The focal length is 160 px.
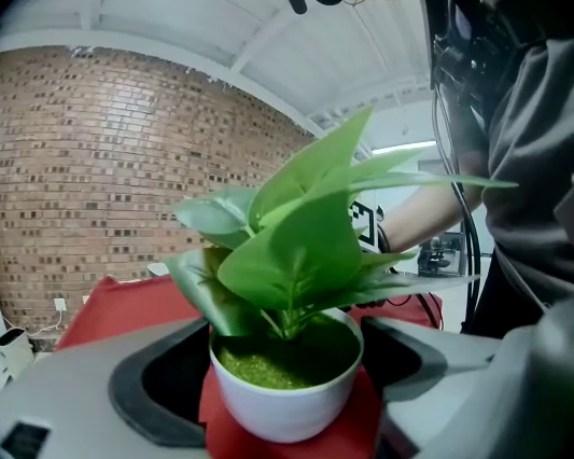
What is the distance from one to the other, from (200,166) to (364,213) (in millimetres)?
1654

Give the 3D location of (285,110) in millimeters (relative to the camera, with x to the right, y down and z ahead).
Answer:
(-20, -1884, 2295)

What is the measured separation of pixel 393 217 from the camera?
0.781 ft

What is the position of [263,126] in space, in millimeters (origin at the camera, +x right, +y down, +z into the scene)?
(-313, -1369, 1987)

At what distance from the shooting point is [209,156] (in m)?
1.502

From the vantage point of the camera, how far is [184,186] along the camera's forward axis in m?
1.339

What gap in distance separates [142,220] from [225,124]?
130.4 centimetres

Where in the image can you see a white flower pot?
[285, 400]

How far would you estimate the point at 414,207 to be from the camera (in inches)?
8.71

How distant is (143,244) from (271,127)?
6.754ft

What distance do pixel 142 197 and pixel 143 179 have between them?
156mm

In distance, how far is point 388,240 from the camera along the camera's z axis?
237mm

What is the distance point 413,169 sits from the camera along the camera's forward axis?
3.566m

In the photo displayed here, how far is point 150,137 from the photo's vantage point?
1095 millimetres

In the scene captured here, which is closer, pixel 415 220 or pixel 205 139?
pixel 415 220

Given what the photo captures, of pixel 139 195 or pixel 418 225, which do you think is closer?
pixel 418 225

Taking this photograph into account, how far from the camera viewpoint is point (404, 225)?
227mm

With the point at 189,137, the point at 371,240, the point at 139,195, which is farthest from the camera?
the point at 189,137
